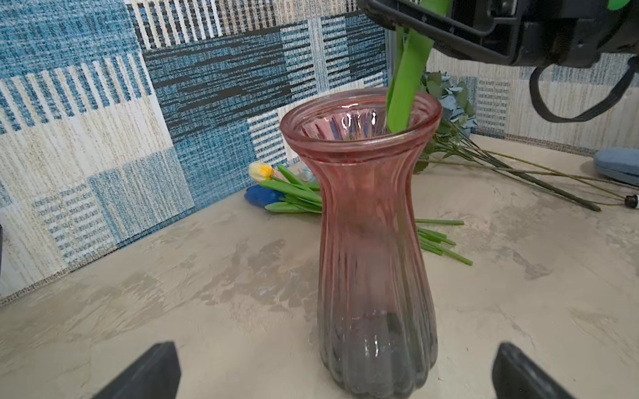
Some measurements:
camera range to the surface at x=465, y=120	64 cm
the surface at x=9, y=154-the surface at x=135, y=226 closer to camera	the surface at x=9, y=154
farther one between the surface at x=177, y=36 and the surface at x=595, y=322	the surface at x=177, y=36
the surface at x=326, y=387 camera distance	29 cm
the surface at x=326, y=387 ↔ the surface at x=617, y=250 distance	35 cm
